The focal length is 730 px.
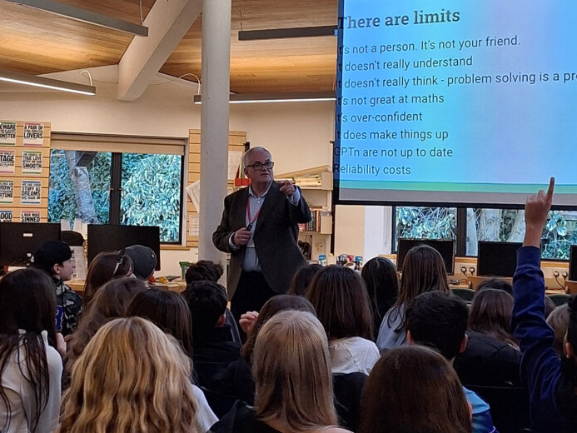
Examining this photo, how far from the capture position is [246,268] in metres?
3.86

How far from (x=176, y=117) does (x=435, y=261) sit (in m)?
6.70

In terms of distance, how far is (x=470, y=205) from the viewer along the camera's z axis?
3.63 m

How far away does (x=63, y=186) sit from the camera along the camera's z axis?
30.6 ft

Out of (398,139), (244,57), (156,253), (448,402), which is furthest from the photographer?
(244,57)

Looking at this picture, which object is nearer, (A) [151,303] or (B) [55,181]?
(A) [151,303]

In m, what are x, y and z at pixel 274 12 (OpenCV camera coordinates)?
(-0.13, -1.79, 6.50)

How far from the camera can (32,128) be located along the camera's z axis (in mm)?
8865

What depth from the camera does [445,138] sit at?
12.2 feet

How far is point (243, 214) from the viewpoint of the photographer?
3889 mm

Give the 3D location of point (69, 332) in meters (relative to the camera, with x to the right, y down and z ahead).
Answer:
(-1.15, 0.61, 3.78)

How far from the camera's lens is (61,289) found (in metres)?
3.79

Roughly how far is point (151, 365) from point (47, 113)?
818 cm

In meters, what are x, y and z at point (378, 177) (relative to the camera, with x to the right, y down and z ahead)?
(0.47, -0.20, 3.85)

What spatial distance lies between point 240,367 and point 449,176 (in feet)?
6.06

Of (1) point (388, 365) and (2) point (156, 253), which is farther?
(2) point (156, 253)

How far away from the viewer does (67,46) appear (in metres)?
7.38

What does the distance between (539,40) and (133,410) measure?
2909 millimetres

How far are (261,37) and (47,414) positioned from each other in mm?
4717

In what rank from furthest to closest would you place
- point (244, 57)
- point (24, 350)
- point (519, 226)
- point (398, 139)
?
point (519, 226), point (244, 57), point (398, 139), point (24, 350)

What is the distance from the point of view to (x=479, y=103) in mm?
3659

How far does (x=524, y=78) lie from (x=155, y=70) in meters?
4.69
